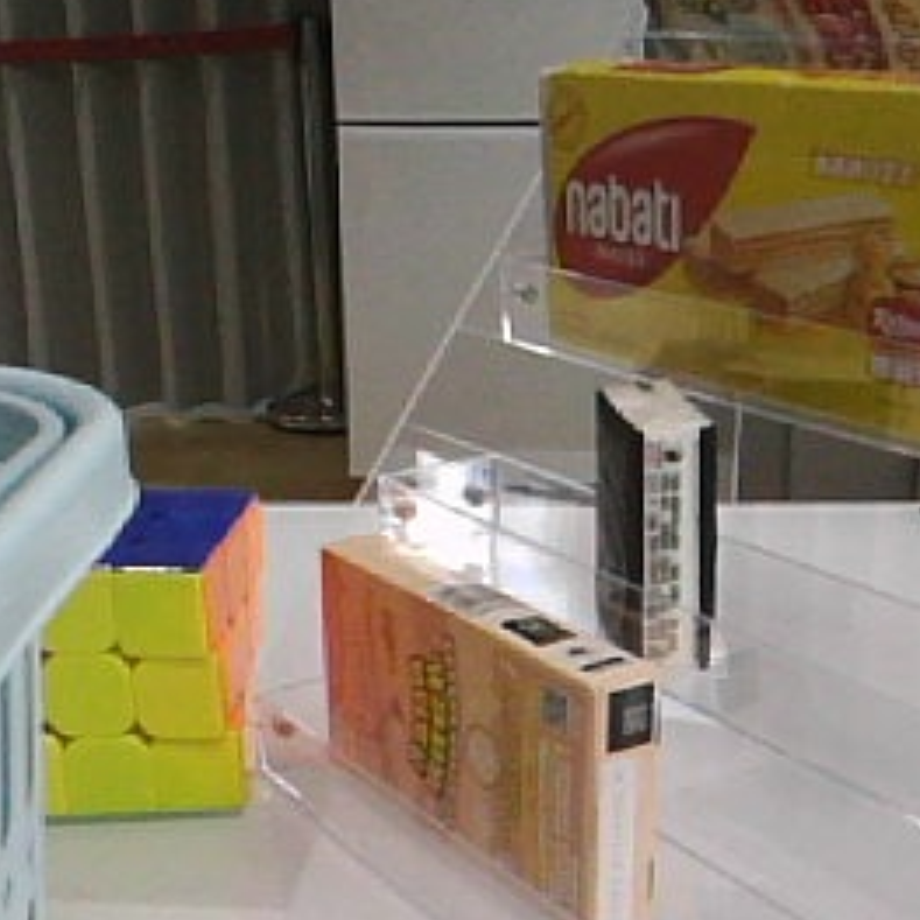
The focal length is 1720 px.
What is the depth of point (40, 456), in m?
0.33
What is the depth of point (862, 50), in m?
0.51
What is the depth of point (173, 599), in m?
0.55
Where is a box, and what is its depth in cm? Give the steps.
Position in the image: (851, 246)
Endpoints: (816, 408), (830, 76)
Span in pixels = sqrt((830 - 816)^2 + (408 - 76)^2) = 332 px
Actual span ≈ 8.9 cm
Depth = focal length * actual span / span in pixels = 1720 * 8.9 / 332 = 46.1 cm
